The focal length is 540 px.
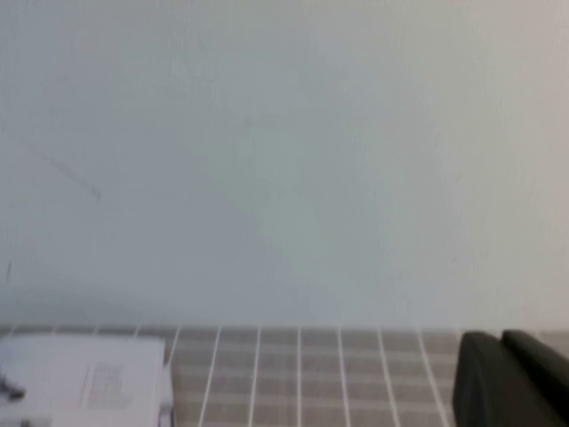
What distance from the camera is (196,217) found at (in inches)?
23.14

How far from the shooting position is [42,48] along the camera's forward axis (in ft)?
1.628

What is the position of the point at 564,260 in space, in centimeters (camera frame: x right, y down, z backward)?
(32.7, 4.1, -63.1)

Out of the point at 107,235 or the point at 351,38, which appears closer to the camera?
the point at 351,38

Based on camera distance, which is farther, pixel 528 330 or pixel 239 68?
pixel 528 330

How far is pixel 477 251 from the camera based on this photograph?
2.031 ft

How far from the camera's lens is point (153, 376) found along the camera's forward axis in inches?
22.67

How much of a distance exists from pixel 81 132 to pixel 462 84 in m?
0.375

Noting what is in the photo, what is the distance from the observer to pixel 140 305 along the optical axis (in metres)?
0.651

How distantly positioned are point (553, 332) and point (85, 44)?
62.4cm

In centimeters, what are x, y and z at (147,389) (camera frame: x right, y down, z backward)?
(-14.0, 16.9, -55.8)

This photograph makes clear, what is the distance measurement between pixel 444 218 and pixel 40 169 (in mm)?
432

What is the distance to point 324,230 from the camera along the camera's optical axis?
59.8 cm

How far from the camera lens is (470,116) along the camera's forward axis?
1.767ft

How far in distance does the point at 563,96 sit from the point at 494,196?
0.117 m

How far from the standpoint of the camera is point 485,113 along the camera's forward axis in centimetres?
53.8

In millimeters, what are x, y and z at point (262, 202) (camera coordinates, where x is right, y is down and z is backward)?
(-22, -24, -578)

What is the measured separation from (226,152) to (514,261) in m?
0.355

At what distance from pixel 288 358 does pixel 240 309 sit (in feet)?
0.273

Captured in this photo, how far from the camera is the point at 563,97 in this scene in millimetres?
533

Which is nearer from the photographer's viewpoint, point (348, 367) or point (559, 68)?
point (559, 68)
